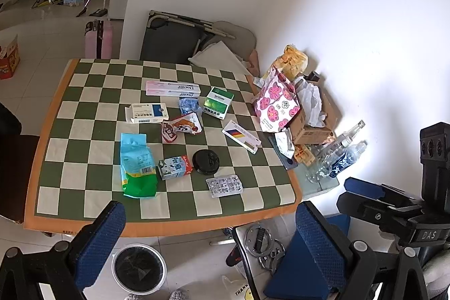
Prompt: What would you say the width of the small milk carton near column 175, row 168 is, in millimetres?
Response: roughly 57mm

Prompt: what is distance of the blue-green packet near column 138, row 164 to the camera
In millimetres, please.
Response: roughly 519mm

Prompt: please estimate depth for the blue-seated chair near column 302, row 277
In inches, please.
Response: roughly 24.5in

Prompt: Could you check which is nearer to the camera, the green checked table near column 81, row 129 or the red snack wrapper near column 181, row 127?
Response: the green checked table

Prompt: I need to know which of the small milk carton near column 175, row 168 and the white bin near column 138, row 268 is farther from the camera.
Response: the white bin

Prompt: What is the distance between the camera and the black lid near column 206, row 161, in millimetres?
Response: roughly 634mm

